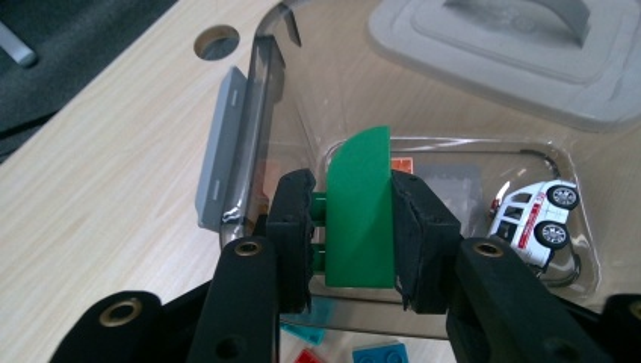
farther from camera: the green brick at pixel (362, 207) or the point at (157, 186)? point at (157, 186)
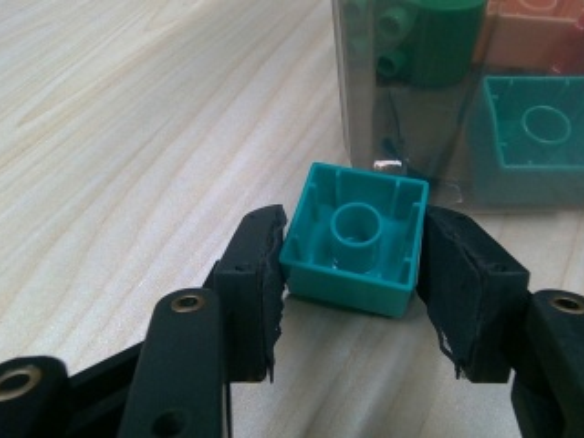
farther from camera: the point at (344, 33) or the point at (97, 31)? point at (97, 31)
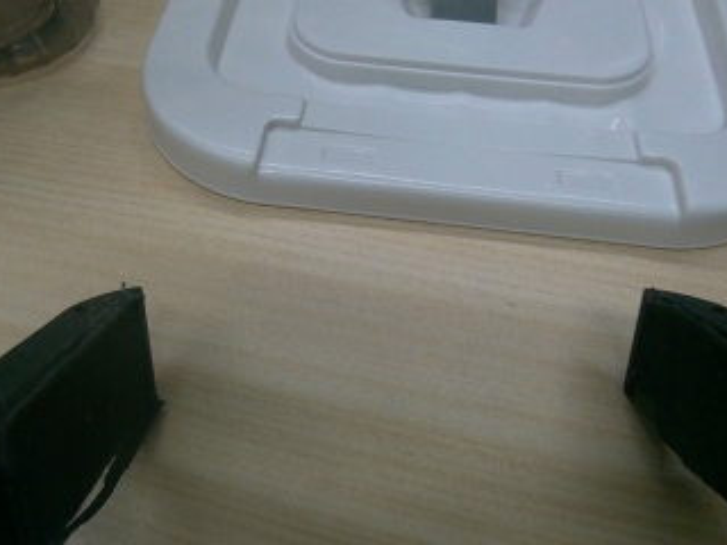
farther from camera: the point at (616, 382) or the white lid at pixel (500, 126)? white lid at pixel (500, 126)
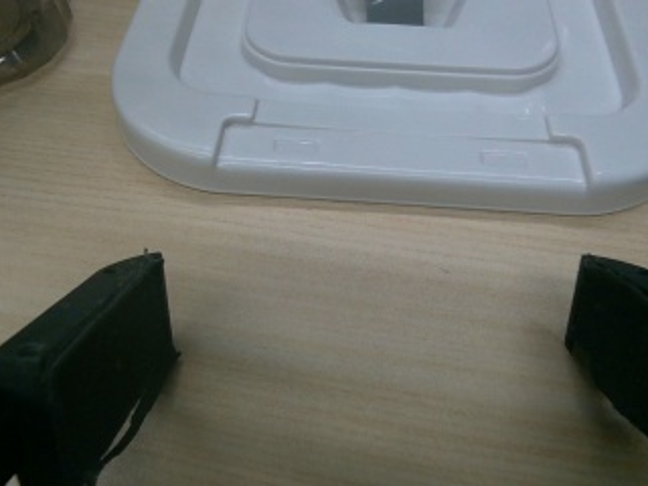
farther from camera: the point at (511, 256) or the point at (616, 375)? point at (511, 256)
